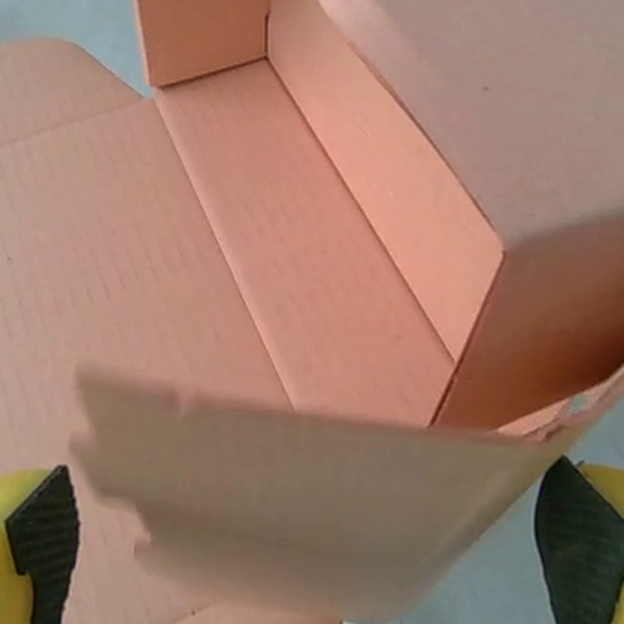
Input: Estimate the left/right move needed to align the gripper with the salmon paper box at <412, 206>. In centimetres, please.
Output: 2.5 cm right.
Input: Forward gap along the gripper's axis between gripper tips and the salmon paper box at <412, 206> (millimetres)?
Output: 85 mm in the pointing direction.
